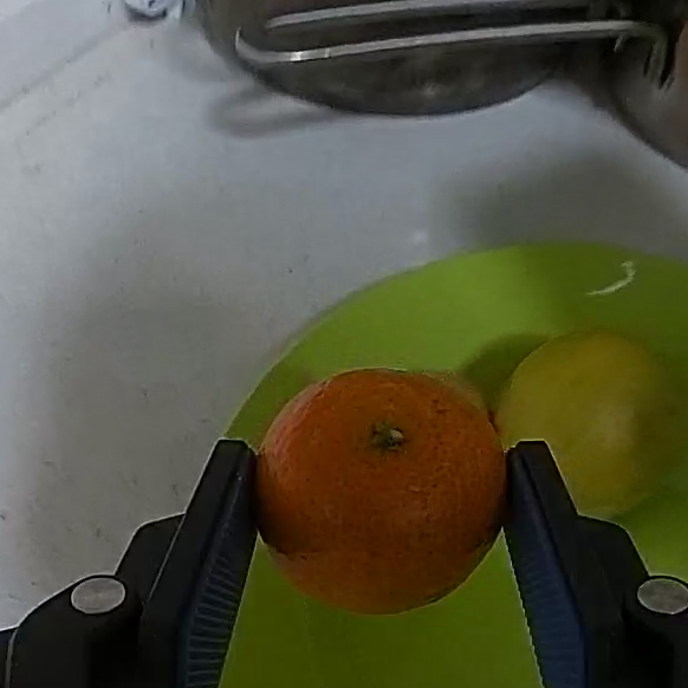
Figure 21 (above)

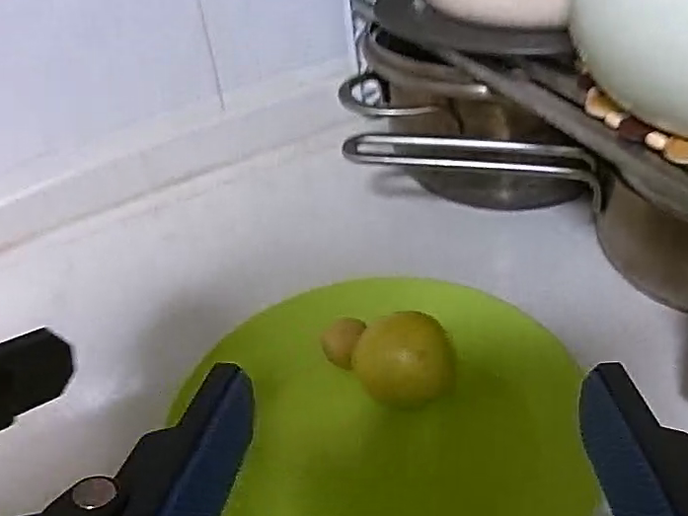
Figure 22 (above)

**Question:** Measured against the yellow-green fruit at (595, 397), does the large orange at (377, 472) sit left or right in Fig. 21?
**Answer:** left

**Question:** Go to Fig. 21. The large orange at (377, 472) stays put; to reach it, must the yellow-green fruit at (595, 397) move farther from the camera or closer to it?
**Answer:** closer

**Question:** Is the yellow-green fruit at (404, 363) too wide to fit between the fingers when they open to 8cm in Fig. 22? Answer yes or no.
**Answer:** no

